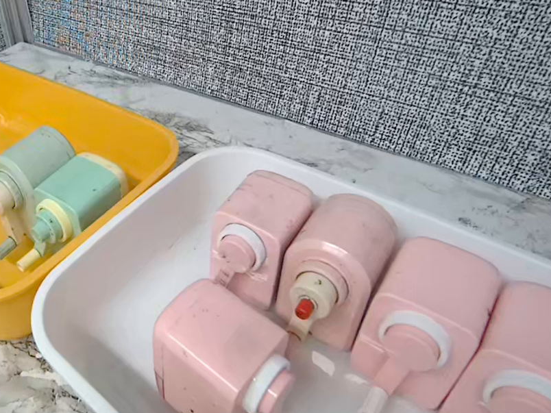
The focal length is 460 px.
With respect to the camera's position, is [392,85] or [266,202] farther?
[392,85]

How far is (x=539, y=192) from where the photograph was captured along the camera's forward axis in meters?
0.575

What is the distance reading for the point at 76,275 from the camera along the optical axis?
303 mm

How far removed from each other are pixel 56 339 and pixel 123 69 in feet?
1.849

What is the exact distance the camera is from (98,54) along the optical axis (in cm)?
74.9

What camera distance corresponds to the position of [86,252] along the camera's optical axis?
306mm

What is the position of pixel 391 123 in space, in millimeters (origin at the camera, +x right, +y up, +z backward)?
(119, 88, -604)

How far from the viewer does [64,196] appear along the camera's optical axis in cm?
33.5

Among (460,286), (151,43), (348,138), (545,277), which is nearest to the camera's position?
(460,286)

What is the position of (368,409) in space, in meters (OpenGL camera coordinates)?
(0.052, -0.119, -0.320)

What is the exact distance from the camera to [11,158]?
34.3 centimetres

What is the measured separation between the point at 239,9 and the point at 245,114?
0.126 metres

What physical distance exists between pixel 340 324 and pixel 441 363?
6.2cm

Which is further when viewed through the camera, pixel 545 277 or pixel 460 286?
pixel 545 277

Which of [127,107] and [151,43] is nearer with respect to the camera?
[127,107]

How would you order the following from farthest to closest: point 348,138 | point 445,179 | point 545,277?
point 348,138, point 445,179, point 545,277

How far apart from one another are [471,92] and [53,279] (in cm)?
45.6

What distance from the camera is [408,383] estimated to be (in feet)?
1.102

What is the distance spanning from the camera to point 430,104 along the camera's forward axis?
580 mm

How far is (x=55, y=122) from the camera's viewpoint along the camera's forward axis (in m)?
0.501

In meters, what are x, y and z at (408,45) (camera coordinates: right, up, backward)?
(0.126, 0.157, -0.564)

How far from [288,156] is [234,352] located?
326 mm

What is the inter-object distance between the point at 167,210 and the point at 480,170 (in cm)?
35.6
